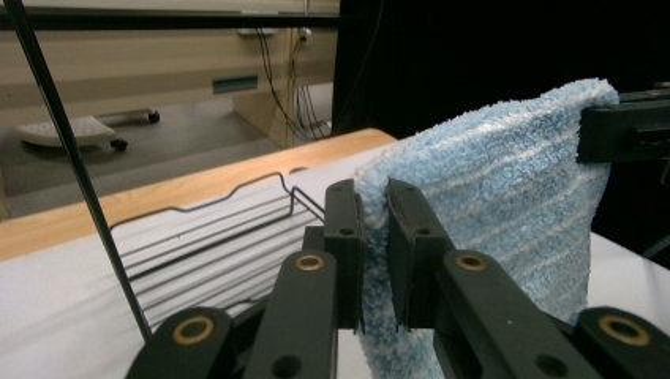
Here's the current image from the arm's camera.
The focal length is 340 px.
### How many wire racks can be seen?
There is one wire rack.

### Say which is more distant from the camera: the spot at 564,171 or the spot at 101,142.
That's the spot at 101,142.

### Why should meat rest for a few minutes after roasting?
Resting helps the meat hold on to its juices when it is cut.

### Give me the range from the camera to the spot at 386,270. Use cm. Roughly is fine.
Looks like 10 centimeters.

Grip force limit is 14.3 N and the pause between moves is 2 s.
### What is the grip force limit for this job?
14.3 N

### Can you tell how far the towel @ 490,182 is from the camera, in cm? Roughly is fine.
It's 13 centimeters away.

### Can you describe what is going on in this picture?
A black gripper is holding the edge of a light blue and white striped cloth, and another black gripper or clamp holds it at the far right. A dark wire rack sits on a white surface with a wooden edge behind it. In the background there is a grey floor, some hanging cables and the wheeled base of a piece of furniture.

